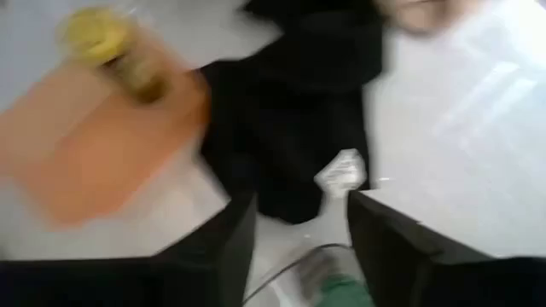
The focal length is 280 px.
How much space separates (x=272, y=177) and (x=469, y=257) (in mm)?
245

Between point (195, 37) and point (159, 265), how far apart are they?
36.7 cm

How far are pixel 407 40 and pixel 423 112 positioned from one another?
0.317ft

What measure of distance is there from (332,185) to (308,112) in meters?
0.084

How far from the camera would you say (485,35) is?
35.0 cm

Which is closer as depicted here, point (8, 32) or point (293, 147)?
point (293, 147)

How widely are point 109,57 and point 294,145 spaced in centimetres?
18.8

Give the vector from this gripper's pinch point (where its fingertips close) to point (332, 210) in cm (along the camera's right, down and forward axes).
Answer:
(5.2, 4.4, 20.3)

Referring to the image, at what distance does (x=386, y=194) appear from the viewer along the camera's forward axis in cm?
31.6

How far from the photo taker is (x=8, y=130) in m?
0.327

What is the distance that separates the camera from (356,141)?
306mm

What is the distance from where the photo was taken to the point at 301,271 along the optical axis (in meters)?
0.301

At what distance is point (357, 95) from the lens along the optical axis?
30.6 centimetres

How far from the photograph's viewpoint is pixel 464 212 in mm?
312

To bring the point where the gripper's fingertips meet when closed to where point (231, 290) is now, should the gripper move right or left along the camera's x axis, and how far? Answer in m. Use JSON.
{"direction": "left", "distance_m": 0.022}

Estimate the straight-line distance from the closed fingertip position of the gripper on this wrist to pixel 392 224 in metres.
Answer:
0.040

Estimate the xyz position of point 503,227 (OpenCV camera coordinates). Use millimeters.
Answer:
(256, 81, 309)

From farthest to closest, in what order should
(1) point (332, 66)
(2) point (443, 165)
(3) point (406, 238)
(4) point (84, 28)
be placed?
(2) point (443, 165) → (1) point (332, 66) → (4) point (84, 28) → (3) point (406, 238)

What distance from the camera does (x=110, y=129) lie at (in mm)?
328

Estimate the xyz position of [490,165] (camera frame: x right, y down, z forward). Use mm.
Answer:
(250, 13, 321)

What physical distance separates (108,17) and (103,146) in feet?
0.502

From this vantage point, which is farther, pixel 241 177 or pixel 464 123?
pixel 464 123

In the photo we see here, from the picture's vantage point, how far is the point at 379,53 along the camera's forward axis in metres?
0.296

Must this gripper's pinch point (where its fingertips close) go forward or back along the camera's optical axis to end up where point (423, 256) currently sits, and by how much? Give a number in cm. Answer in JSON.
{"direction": "back", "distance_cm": 5.0}

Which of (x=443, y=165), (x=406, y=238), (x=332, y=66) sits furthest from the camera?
(x=443, y=165)

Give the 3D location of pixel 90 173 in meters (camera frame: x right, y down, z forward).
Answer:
(-0.216, 0.021, 0.319)

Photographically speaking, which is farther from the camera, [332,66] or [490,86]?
[490,86]
